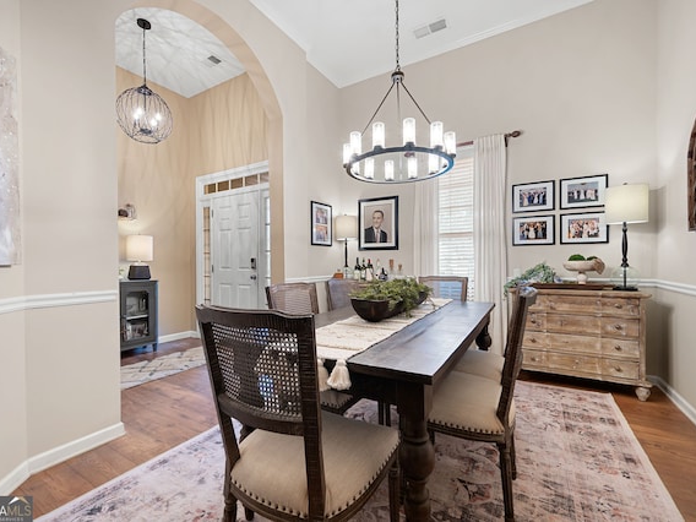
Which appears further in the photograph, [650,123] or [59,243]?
[650,123]

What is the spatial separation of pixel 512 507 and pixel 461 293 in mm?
1708

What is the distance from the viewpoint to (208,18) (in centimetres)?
275

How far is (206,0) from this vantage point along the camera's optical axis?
2.62m

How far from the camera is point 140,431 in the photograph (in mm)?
2183

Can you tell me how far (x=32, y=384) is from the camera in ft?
5.73

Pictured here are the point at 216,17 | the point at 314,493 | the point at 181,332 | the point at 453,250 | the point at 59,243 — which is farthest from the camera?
the point at 181,332

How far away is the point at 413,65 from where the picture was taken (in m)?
4.10

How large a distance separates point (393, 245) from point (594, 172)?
2.23 metres

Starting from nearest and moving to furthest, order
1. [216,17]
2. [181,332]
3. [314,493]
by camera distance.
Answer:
[314,493] → [216,17] → [181,332]

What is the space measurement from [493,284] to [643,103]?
2.15 meters

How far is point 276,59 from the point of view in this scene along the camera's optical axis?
134 inches

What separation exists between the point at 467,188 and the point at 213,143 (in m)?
3.68

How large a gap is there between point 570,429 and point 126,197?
5.19 metres

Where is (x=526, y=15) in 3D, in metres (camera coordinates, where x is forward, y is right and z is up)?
(3.40, 1.91, 2.63)

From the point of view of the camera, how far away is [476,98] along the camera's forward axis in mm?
3735

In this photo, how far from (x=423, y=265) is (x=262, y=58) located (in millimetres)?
2878

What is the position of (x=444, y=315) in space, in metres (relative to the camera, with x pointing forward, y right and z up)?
(2.08, 0.63, -0.36)

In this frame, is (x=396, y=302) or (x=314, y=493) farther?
(x=396, y=302)

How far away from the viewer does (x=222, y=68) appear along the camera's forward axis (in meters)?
4.23

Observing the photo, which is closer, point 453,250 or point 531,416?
point 531,416

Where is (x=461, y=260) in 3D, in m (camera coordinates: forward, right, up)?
(3.84, 1.37, 0.01)

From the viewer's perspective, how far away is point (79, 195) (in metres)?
1.93
